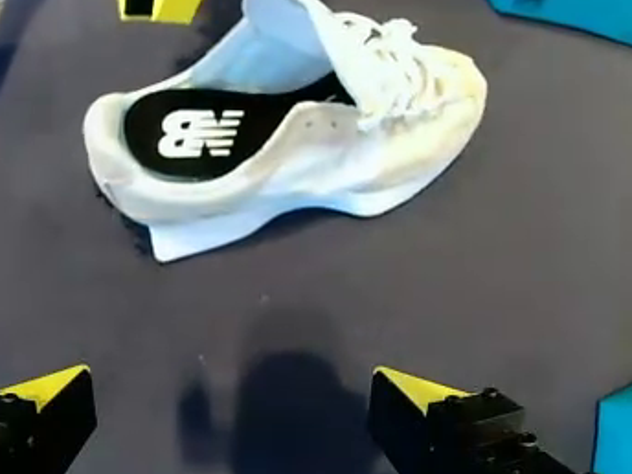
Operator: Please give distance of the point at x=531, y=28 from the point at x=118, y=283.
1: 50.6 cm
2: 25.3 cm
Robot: 1
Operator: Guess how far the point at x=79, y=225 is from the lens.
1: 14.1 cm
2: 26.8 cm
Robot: 2
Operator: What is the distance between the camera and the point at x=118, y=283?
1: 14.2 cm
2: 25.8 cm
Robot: 2
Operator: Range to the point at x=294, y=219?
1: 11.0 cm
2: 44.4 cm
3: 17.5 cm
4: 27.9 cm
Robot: 4
